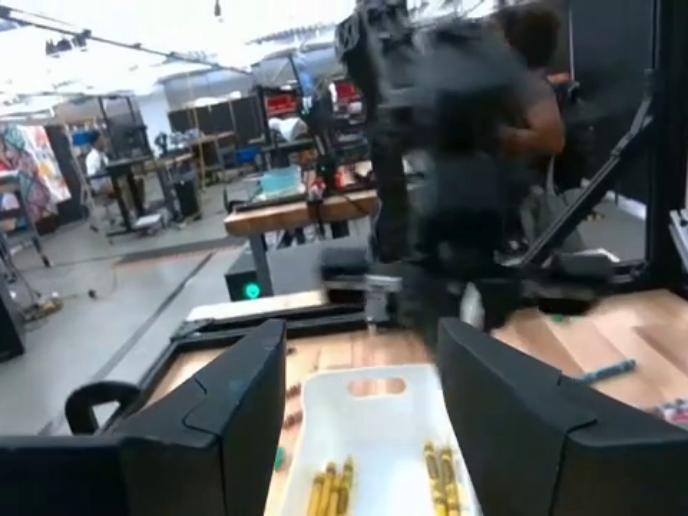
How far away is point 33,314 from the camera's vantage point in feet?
11.854

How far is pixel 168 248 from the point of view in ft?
16.467

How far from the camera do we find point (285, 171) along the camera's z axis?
7.494 feet

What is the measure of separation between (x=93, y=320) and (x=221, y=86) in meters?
3.229

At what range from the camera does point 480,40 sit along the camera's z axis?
30.4cm

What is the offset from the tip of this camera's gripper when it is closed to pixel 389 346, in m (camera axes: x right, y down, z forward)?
(0.056, 0.103, 0.540)

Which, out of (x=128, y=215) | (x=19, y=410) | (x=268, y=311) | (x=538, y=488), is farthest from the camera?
(x=128, y=215)

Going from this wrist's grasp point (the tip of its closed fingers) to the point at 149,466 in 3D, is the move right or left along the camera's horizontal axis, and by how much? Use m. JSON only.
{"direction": "left", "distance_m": 0.021}

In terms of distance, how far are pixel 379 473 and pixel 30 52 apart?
6.245 meters

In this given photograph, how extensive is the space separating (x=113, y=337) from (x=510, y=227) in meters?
3.274

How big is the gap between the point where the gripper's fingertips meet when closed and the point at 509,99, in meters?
0.227

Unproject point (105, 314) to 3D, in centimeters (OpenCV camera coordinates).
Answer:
(-185.4, 43.9, 350.4)

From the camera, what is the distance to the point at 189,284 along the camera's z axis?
3.820m

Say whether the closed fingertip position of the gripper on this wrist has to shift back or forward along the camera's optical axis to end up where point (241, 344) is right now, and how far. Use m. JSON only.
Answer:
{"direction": "back", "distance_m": 0.022}

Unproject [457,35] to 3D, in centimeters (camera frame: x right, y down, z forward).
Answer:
(7.5, -14.8, 31.1)

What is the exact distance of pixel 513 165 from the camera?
278 millimetres

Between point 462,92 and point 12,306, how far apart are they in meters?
3.796

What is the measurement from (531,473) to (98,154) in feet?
20.416

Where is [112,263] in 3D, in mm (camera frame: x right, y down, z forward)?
(-2526, 54, 4931)

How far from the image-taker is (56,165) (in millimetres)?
5340

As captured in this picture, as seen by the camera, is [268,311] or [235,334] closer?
[235,334]

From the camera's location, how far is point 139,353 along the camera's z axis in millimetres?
2737

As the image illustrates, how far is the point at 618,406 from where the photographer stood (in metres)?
0.067

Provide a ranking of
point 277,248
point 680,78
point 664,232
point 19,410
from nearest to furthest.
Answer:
point 680,78, point 664,232, point 277,248, point 19,410

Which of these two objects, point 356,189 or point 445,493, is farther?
point 356,189

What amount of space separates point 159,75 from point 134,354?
379.9 centimetres
